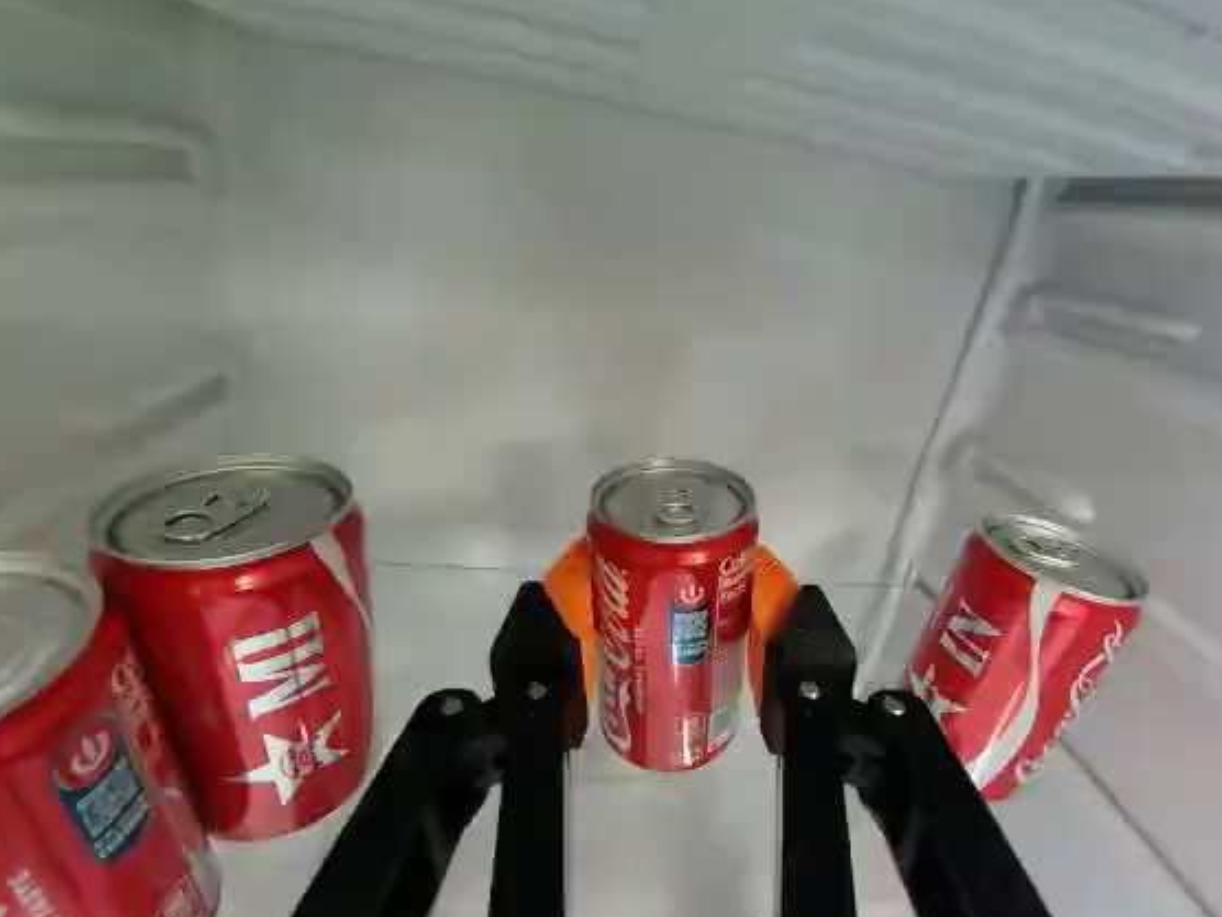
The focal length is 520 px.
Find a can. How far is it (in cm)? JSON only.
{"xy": [229, 557], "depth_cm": 11.6}
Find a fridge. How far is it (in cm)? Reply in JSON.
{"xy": [928, 227], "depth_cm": 26.0}
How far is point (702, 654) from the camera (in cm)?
13.5
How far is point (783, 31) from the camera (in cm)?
11.1
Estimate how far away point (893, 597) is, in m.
0.35
